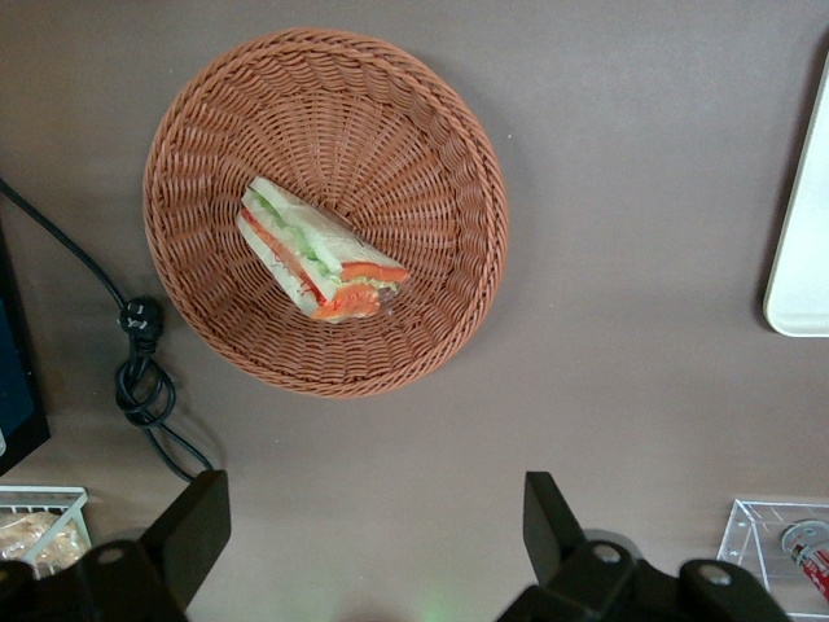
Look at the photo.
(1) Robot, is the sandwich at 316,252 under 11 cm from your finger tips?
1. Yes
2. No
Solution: 2
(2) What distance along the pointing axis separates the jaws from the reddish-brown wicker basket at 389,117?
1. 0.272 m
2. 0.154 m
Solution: 1
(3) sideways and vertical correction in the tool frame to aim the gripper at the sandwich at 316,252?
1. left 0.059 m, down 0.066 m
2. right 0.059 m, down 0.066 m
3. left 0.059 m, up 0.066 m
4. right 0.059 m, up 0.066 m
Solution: 3
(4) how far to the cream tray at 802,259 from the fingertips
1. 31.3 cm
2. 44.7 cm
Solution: 2
